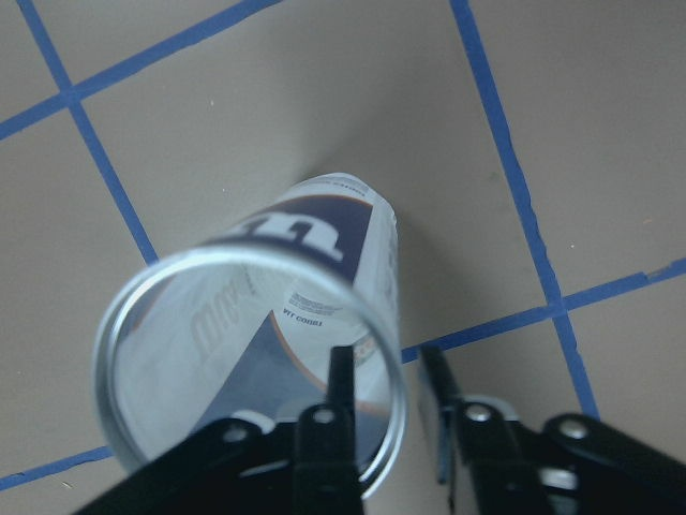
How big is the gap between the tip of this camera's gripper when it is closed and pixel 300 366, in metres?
0.073

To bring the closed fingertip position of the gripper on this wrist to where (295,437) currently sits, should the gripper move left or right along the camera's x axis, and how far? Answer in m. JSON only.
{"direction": "left", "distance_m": 0.023}

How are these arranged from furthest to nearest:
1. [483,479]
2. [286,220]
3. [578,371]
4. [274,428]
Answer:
[578,371] → [286,220] → [274,428] → [483,479]

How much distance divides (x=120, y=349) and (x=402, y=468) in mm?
266

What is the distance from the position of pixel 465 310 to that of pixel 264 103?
0.594ft

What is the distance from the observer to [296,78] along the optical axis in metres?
0.298

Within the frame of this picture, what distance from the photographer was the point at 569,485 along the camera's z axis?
0.100 metres

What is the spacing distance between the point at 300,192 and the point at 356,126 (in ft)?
0.248

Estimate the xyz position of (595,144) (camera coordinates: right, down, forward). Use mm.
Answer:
(141, -64, 290)

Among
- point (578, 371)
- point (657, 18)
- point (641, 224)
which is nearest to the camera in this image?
point (657, 18)

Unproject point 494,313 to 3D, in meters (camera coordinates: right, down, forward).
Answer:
(0.092, 0.037, 0.322)

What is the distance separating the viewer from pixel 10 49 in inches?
12.29

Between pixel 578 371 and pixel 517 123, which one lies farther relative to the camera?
pixel 578 371

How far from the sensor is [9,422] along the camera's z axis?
0.386 m

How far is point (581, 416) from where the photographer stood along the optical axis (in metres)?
0.109

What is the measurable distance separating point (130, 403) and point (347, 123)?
0.206 metres

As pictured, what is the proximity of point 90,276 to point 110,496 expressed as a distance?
0.294 m

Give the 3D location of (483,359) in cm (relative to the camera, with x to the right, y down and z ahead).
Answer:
(8.7, 6.9, 33.1)

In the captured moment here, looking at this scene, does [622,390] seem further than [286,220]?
Yes

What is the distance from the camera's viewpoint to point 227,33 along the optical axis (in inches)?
11.65

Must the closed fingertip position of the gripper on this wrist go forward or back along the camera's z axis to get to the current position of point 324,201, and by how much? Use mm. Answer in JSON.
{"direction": "forward", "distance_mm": 57}

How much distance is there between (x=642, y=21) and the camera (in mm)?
272

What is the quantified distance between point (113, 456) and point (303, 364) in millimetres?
251

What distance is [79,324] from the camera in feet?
1.172

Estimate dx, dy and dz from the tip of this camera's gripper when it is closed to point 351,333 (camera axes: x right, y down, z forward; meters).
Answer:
(-0.012, 0.002, 0.102)

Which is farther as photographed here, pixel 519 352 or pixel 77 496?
pixel 77 496

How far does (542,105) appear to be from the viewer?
288 millimetres
